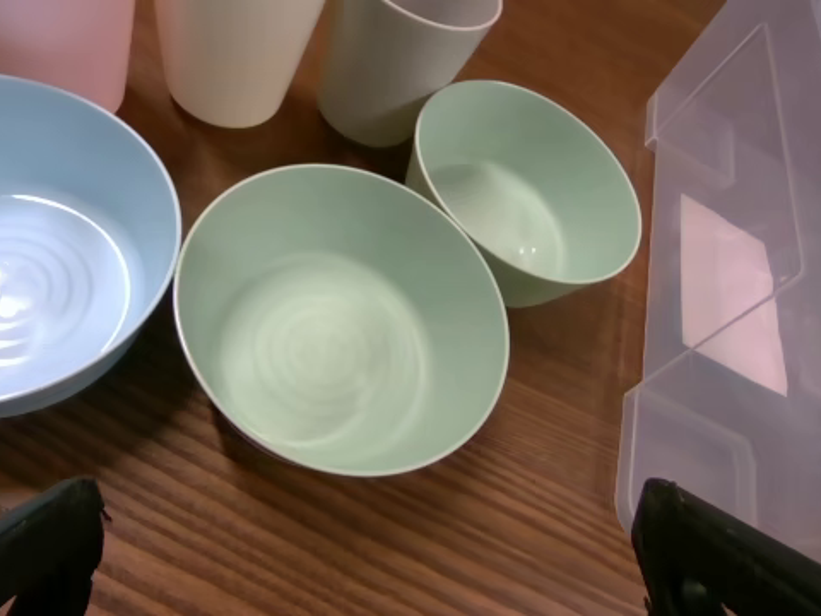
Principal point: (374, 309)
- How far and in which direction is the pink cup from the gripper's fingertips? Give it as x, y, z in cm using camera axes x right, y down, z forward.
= (-11.1, -12.8, 9.9)
